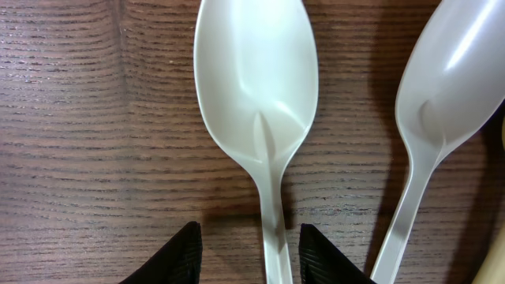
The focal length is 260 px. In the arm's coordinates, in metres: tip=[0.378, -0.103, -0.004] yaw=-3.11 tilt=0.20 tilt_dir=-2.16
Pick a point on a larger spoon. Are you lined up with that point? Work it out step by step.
Larger spoon: at (256, 80)
Spot straight below the gripper: (247, 223)
Gap right in the picture ≈ 0.002 m
Gap up in the picture ≈ 0.056 m
Picture right, in the arm's axes = (cos(yaw), sin(yaw)) = (cos(-3.11), sin(-3.11)) = (-1.000, -0.032)
Picture up, in the arm's axes = (-sin(yaw), cos(yaw)) = (0.032, -1.000)
Move = gap right · picture right + gap up · picture up = 0.002 · (-1.000, -0.032) + 0.056 · (0.032, -1.000) = (0.000, -0.056) m
Goal = tip + move = (0.378, -0.103) + (0.000, -0.056) = (0.378, -0.159) m
Length of the move = √(0.000² + (-0.056)²) = 0.056 m
Lined up (within 0.02 m)? 0.056 ≥ 0.02, so no
